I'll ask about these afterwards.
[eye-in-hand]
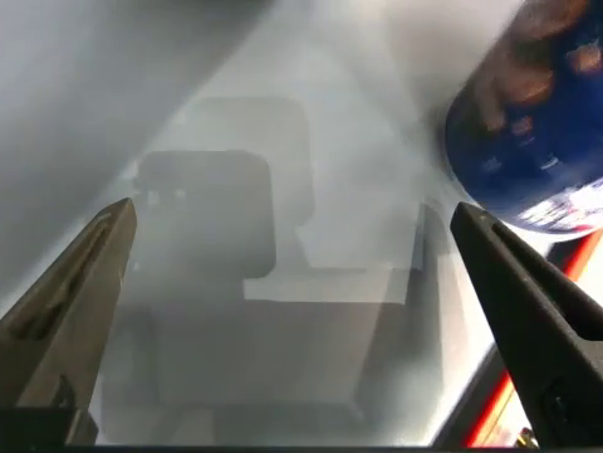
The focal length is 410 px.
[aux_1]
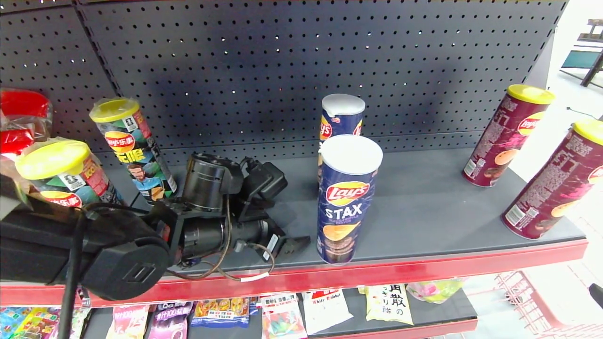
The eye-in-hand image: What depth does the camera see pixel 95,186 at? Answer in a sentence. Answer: That's 14.6 centimetres.
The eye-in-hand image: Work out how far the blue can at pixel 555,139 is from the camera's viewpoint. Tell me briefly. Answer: Roughly 10.7 centimetres from the viewpoint.
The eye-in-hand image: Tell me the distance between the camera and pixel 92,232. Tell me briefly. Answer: 10.0 centimetres, roughly.
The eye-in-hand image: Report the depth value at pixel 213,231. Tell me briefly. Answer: 14.4 centimetres from the camera.
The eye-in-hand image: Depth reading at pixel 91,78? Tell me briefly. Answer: Depth: 15.9 centimetres.
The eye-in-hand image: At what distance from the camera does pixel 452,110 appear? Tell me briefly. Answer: 14.7 centimetres or so.
